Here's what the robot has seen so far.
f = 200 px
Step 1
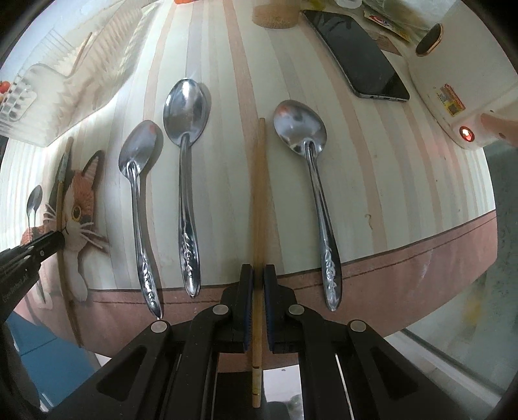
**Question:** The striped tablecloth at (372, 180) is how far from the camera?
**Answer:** 0.156 m

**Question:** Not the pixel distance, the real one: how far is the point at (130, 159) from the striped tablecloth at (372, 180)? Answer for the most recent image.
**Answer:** 0.218 m

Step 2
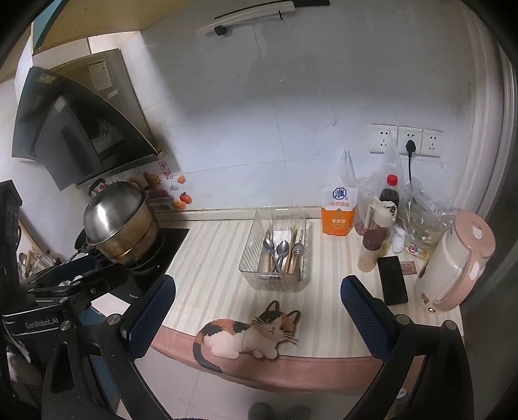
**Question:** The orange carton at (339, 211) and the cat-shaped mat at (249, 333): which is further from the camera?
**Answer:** the orange carton

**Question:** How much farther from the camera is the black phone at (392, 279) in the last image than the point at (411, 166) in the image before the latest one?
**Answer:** 0.288 m

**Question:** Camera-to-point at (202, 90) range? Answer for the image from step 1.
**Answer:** 0.161 m

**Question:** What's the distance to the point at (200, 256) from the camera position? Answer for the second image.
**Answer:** 0.705 m

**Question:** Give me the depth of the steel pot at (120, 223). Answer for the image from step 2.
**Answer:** 0.544 m

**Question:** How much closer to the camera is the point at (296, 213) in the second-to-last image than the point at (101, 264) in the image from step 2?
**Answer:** 0.603 m

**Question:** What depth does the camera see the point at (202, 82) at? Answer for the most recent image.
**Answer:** 0.461 m

